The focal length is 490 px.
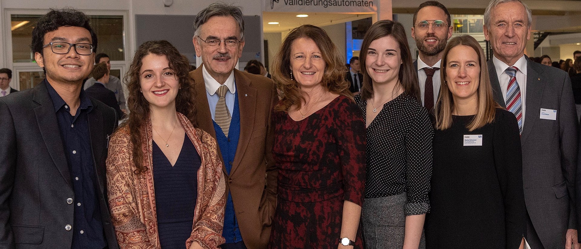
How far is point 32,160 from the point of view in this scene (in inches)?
84.2

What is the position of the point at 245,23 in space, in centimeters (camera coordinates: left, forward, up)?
(85, 922, 191)

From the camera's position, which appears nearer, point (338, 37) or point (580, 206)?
point (580, 206)

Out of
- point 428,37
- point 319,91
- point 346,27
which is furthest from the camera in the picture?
point 346,27

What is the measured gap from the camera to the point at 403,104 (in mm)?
2539

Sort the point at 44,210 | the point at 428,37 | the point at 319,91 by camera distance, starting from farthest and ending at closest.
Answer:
the point at 428,37 > the point at 319,91 > the point at 44,210

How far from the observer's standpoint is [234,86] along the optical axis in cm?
293

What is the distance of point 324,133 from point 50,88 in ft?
4.37

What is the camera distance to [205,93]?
2.85 m

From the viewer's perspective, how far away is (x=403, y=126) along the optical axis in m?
2.47

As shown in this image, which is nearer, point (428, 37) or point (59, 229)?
point (59, 229)

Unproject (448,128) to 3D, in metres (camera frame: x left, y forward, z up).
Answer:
(-0.84, 2.60, -0.02)

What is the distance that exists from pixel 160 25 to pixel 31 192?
698 centimetres

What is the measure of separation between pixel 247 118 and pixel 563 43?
23503 mm

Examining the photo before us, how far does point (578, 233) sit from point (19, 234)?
9.42 feet

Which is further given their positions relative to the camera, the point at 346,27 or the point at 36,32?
the point at 346,27

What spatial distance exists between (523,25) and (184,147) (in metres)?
2.20

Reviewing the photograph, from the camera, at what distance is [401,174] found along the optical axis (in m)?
2.47

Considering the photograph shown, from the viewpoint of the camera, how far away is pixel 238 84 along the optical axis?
2.91 meters

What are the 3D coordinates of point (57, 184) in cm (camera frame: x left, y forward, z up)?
(103, 217, -26)

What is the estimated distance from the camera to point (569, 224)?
2.87 m

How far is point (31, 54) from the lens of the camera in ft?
28.5

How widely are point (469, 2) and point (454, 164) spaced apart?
1141 centimetres
